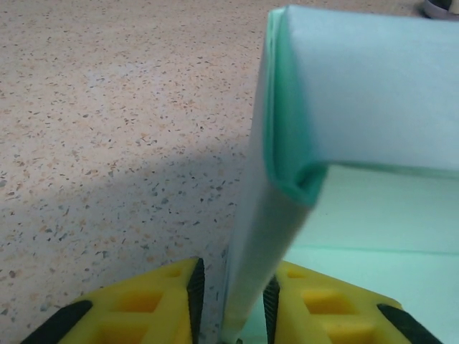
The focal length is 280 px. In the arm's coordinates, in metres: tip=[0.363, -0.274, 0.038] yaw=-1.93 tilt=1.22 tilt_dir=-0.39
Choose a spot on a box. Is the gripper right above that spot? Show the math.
Box: pixel (261, 236)
Going straight down, the gripper lands at: (233, 274)
Error right in the image ≈ 0.002 m
Error up in the image ≈ -0.009 m, ignoring height (the point only appears above the landing spot because of the viewpoint)
Image right, in the arm's axes = (cos(yaw), sin(yaw)) = (cos(-1.93), sin(-1.93)) = (-0.352, -0.936)
Image up, in the arm's axes = (-sin(yaw), cos(yaw)) = (0.936, -0.352)
Move = error right × image right + error up × image up = 0.002 × (-0.352, -0.936) + (-0.009) × (0.936, -0.352) = (-0.009, 0.001) m
Target = tip + move = (0.363, -0.274) + (-0.009, 0.001) = (0.354, -0.273) m
Length of the move = √((-0.009)² + 0.001²) = 0.009 m
Lined up (within 0.02 m)? 0.009 < 0.02, so yes
